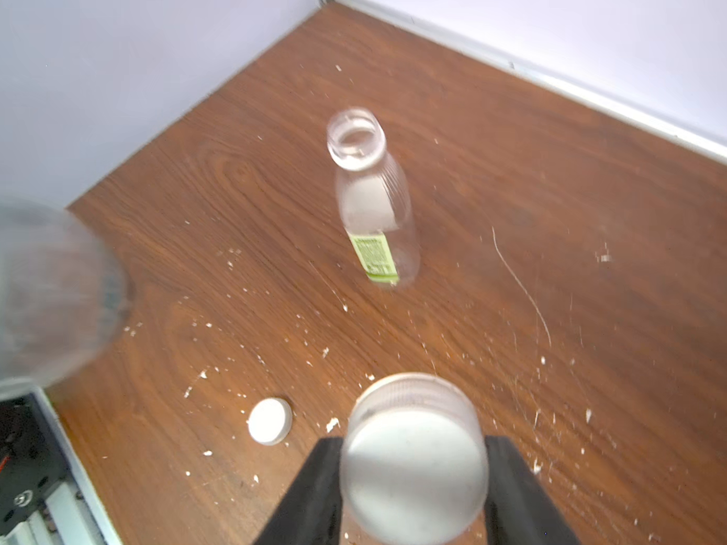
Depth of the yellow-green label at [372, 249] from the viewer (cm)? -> About 32.7 centimeters from the camera.
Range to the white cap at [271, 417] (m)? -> The white cap at [271, 417] sits about 0.351 meters away.
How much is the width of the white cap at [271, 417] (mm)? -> Approximately 42 millimeters.
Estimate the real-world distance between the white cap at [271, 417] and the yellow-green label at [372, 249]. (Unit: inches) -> Roughly 7.4 inches.
